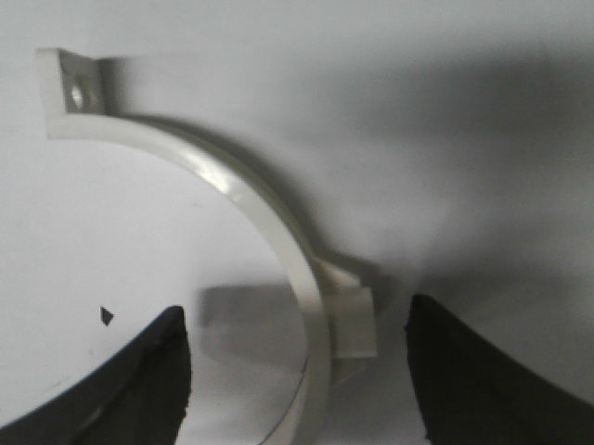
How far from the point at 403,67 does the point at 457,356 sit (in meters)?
0.079

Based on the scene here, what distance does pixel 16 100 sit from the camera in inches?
5.25

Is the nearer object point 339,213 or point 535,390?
point 535,390

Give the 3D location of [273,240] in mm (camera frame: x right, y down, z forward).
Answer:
(-5, 7, 116)

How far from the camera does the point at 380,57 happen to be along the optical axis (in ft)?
0.417

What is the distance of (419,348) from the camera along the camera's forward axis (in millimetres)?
107

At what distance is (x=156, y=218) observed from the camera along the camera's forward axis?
136 millimetres

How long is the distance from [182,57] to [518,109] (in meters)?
0.095

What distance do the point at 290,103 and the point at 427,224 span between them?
53 millimetres

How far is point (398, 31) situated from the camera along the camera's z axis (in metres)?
0.126

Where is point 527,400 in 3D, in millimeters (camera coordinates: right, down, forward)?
(35, 29, 70)

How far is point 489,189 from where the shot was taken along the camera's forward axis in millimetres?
131

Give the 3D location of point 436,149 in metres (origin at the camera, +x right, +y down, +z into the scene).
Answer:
(0.040, -0.018, 0.130)

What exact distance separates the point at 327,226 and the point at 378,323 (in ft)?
0.109

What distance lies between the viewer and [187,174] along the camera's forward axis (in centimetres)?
13.3

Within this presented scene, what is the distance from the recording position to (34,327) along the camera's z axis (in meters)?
0.142

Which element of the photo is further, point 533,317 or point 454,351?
point 533,317

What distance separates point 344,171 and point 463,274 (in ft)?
0.152

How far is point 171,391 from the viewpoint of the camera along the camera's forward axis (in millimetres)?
97

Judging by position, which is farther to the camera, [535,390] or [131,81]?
[131,81]

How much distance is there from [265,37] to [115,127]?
0.048 metres
